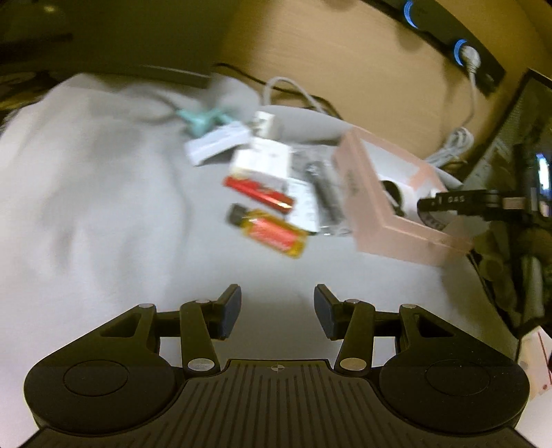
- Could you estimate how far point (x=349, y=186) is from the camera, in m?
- 0.349m
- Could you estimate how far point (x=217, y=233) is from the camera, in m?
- 0.240m
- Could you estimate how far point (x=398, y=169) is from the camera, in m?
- 0.438m
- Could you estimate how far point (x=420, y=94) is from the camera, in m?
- 0.406m
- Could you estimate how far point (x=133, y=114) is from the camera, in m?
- 0.280m
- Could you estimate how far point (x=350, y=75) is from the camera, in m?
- 0.396m
